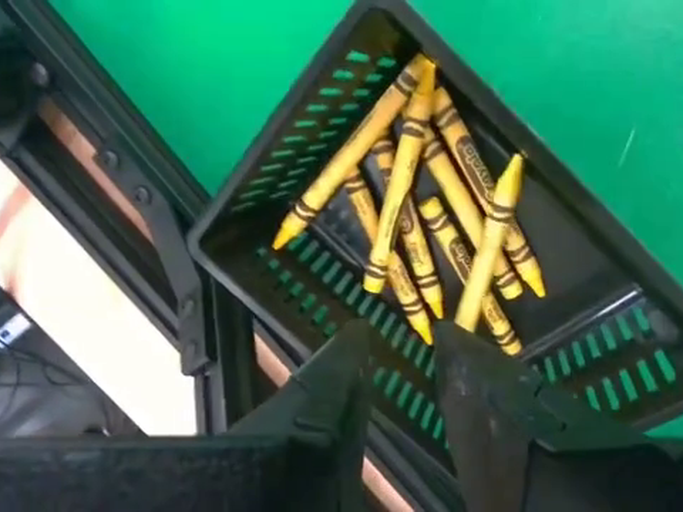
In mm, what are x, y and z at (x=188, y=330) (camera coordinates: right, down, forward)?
(-64, 31, 196)

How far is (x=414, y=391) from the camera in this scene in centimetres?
19.1

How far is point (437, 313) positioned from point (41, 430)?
2.05 m

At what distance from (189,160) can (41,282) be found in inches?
6.11

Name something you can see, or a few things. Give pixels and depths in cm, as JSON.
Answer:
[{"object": "black tray", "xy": [642, 307], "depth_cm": 16.2}]

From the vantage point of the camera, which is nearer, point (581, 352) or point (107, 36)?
point (581, 352)

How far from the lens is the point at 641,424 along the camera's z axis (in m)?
0.14

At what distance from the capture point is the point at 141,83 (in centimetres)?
21.2

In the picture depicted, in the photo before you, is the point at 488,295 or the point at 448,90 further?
the point at 488,295

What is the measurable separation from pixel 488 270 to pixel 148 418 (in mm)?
261

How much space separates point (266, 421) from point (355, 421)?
0.040 feet

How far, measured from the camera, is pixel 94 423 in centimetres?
168.9

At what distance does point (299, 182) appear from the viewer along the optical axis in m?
0.19

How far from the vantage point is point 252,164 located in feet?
0.49

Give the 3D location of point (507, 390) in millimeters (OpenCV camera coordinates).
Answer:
(26, 21, 70)

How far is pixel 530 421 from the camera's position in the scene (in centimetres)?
6.0

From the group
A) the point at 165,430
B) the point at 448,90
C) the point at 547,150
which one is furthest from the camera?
the point at 165,430

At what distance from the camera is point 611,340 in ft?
0.55
